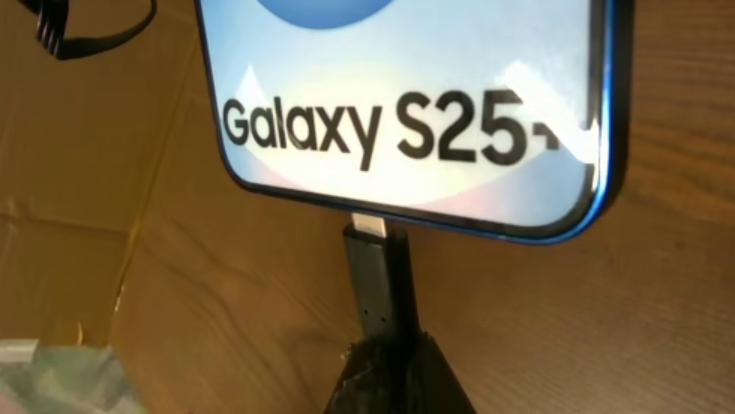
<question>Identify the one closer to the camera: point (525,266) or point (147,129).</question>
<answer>point (525,266)</answer>
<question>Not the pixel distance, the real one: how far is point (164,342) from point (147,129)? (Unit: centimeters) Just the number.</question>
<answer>35.5</answer>
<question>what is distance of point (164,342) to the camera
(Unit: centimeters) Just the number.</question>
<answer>70.0</answer>
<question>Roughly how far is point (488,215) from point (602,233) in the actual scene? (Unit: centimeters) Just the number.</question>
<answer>26.2</answer>
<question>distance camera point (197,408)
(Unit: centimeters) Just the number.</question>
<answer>60.0</answer>
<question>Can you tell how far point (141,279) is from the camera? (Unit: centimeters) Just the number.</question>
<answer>80.1</answer>
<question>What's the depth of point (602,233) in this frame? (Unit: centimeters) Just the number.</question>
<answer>29.3</answer>
